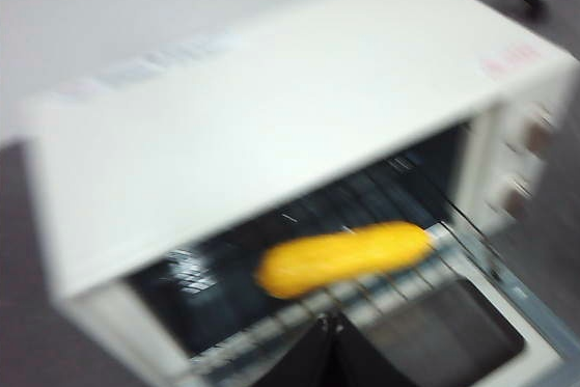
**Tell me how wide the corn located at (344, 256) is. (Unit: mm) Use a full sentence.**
A grasp on the corn located at (344, 256) requires a jaw opening of about 38 mm.

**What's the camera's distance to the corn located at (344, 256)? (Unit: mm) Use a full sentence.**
The corn located at (344, 256) lies at roughly 349 mm from the camera.

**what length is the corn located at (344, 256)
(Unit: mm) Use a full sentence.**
Measured end to end, the corn located at (344, 256) is approximately 137 mm.

